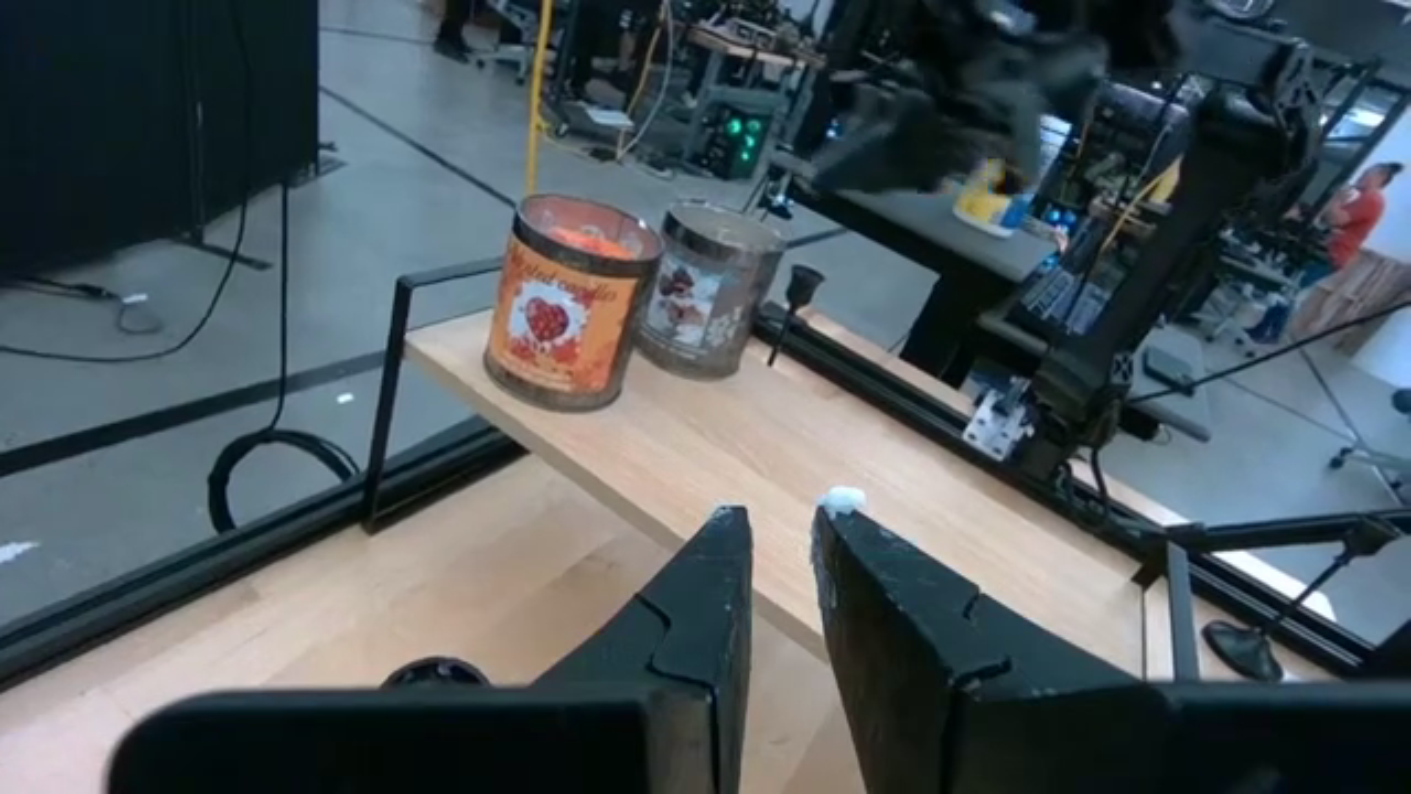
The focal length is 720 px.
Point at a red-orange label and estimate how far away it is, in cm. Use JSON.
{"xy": [561, 307], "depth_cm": 34.0}
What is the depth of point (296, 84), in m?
2.400
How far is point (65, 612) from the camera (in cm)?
33.4
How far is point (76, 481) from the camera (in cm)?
139.8
